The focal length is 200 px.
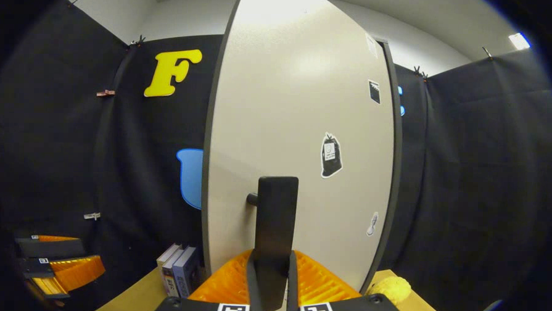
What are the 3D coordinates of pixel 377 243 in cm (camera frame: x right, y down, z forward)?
(20.9, 20.1, 32.7)

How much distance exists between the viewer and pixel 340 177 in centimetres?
24.1

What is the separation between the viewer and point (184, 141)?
762 millimetres

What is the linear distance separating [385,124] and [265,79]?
0.26 m

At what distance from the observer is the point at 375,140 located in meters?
0.30

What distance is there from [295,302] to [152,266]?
39.58 inches

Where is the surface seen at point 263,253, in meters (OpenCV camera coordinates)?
(-0.008, 0.077, 0.122)

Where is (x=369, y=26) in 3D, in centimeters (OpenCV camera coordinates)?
(70.1, -111.0, 105.9)

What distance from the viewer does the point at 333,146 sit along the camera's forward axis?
23.2 cm

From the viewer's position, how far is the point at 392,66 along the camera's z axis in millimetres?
340

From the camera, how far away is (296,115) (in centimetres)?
20.1

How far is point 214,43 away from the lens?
2.610ft

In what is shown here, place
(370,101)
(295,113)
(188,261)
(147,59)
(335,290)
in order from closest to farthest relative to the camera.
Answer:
(335,290) < (295,113) < (370,101) < (188,261) < (147,59)

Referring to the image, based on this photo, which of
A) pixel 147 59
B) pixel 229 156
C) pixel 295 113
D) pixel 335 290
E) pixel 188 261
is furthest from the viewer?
pixel 147 59

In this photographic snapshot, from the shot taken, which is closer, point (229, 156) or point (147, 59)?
point (229, 156)

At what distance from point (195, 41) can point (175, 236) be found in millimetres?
1064

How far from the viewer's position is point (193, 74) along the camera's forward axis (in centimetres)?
77.6

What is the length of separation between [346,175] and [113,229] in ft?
3.11

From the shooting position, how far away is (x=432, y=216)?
80.6cm

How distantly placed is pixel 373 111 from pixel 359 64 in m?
0.10

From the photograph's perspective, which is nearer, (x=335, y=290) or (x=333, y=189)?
(x=335, y=290)

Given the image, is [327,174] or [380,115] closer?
[327,174]

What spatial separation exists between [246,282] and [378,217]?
31.1 centimetres
